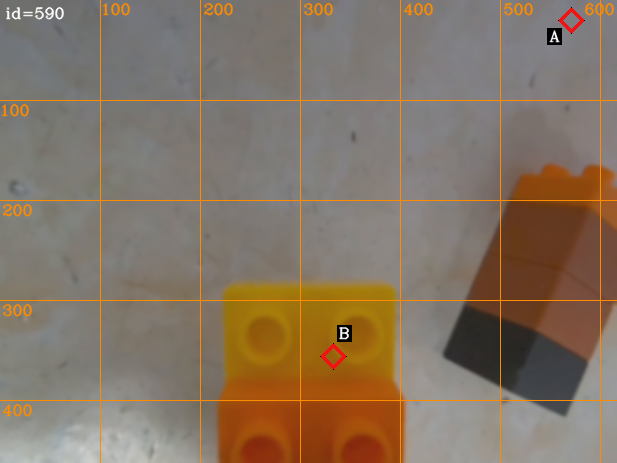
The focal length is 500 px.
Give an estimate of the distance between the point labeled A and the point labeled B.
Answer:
0.157 metres
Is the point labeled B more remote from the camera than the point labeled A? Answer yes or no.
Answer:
no
